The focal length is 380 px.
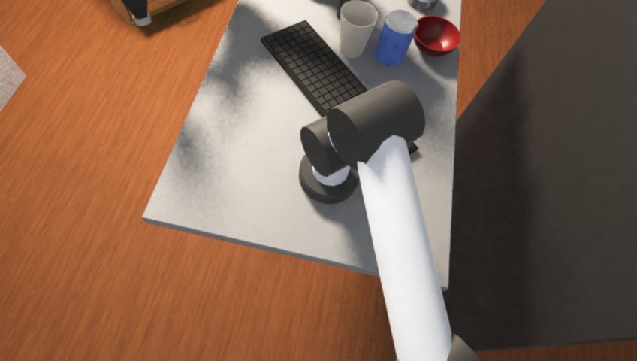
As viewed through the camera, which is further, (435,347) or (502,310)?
(502,310)

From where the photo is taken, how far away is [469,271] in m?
1.419

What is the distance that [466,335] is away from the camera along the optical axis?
1.325 meters

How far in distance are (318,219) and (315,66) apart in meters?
0.369

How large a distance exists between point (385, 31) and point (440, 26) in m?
0.207

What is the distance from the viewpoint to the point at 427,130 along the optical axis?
2.810ft

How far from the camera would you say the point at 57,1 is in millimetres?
2147

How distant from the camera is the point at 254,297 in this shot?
156.2 cm

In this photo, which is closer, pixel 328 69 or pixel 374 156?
pixel 374 156

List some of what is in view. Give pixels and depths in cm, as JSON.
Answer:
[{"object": "bowl", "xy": [436, 36], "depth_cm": 98.0}, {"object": "cup", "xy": [353, 33], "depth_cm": 84.8}, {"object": "can", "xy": [395, 37], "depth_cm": 84.6}]

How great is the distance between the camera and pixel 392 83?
1.693ft

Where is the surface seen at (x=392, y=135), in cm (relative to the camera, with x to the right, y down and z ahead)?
(9.5, -5.7, 49.0)

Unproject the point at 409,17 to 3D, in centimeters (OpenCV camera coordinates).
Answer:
(20.4, -36.3, 85.1)

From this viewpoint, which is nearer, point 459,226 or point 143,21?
point 143,21

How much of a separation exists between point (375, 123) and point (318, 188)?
0.893ft

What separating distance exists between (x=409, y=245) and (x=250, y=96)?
534mm

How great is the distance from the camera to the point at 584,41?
1.045 meters

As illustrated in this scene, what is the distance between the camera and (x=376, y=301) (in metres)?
1.607
